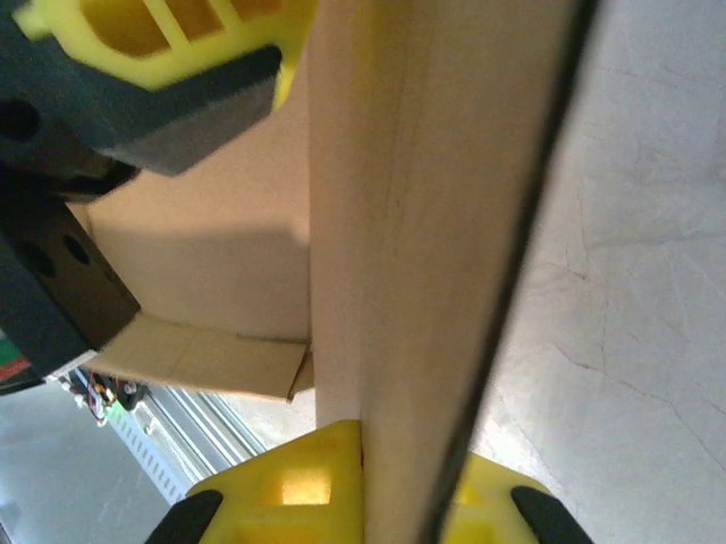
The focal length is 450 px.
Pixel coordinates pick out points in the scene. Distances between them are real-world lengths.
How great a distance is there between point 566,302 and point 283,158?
7.35 inches

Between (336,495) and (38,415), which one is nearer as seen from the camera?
(336,495)

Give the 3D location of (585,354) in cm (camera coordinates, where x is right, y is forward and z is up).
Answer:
(13.7, 26.7, -4.9)

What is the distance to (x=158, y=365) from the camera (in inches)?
9.28

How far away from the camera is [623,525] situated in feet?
0.867

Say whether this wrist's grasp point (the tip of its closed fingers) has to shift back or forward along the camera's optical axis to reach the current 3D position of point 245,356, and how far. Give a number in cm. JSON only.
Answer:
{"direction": "forward", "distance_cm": 16.0}

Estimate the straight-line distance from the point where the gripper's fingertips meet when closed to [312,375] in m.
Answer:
0.156

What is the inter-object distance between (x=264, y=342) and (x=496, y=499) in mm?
216

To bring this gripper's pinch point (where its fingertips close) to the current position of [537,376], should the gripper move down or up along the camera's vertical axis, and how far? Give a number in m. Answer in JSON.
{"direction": "down", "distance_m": 0.031}

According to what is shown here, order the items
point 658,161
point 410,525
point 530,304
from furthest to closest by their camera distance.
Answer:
point 530,304 → point 658,161 → point 410,525

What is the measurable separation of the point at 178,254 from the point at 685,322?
283mm

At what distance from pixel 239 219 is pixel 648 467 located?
273mm

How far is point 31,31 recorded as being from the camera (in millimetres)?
65

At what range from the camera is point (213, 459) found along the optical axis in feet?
1.453

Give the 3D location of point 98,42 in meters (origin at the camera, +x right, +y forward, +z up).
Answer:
(-0.039, 0.067, 0.035)

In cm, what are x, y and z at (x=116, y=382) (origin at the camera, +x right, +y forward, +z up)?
(-27.0, 49.5, -12.2)

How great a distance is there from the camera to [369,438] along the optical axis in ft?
0.261

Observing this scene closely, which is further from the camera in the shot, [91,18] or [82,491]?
[82,491]

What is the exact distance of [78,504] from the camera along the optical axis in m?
0.587

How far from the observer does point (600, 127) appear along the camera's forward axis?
25.2 cm

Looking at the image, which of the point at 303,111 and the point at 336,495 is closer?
the point at 336,495

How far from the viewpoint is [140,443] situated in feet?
1.654

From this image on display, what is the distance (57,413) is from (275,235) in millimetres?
541

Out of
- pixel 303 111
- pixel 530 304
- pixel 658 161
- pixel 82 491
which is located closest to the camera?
pixel 303 111

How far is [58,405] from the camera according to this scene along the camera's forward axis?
1.935 feet

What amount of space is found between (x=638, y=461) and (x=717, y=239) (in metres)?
0.133

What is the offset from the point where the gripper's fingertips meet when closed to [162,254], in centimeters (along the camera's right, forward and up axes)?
(-11.3, 16.0, 4.6)
